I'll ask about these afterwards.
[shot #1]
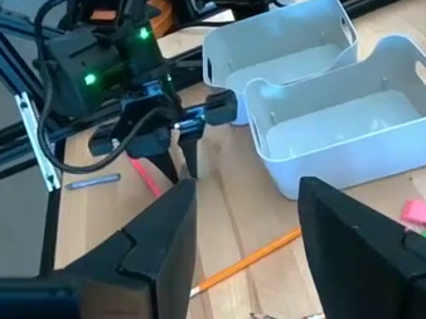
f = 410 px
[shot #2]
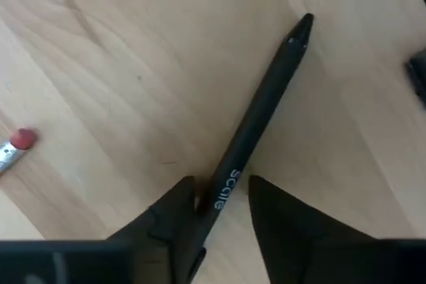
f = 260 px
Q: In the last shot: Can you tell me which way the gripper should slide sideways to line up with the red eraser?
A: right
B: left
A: B
